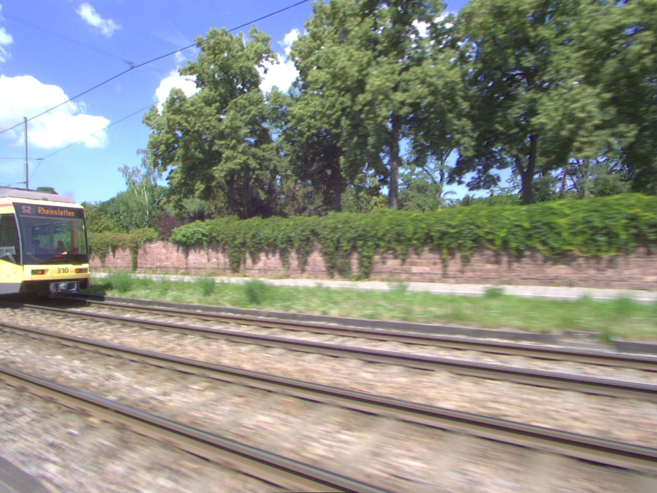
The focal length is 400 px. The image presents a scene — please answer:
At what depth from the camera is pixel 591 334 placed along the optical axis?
669 centimetres

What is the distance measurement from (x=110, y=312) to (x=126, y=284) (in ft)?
10.7

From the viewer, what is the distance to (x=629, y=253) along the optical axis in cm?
1261

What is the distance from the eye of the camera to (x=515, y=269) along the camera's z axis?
559 inches

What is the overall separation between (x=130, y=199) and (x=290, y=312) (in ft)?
149

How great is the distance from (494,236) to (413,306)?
6.90 metres

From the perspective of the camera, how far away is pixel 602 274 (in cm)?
1295

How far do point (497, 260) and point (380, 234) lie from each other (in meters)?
4.45

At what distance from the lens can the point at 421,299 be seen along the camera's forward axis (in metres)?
9.83

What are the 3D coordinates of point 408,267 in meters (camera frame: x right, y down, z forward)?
(3.19, 0.81, 16.15)

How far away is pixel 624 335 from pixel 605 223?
776 cm

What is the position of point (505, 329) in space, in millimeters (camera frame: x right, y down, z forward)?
(3076, 1396, 7090)

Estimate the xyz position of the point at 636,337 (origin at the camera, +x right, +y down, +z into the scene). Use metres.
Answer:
(4.62, 1.31, 6.16)

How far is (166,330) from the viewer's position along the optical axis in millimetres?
7906

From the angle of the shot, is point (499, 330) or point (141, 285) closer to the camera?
point (499, 330)

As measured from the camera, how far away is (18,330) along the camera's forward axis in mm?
8053

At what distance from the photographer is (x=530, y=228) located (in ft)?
44.9

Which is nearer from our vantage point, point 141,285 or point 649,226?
point 649,226

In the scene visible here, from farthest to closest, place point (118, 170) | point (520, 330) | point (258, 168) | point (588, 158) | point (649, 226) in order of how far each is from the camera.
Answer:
point (118, 170), point (258, 168), point (588, 158), point (649, 226), point (520, 330)

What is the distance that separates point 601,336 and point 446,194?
4394 cm

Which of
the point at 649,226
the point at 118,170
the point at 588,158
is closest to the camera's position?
the point at 649,226

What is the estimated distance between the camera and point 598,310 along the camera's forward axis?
27.0ft

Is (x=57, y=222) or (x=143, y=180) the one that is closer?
(x=57, y=222)
